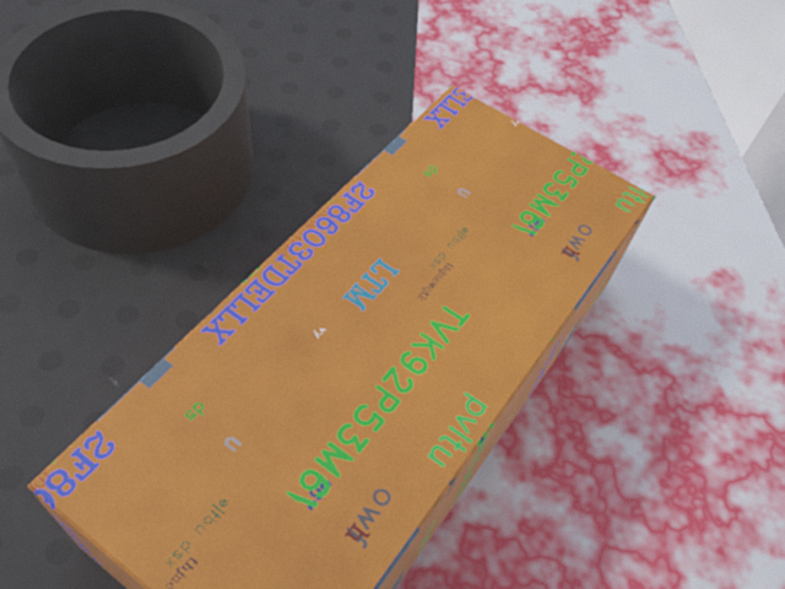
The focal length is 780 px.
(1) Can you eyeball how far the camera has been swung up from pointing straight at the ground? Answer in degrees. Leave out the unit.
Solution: 34
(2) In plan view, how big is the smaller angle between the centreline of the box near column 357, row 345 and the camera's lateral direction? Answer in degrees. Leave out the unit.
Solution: 54
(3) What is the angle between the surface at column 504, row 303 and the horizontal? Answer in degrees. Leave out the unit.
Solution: 0
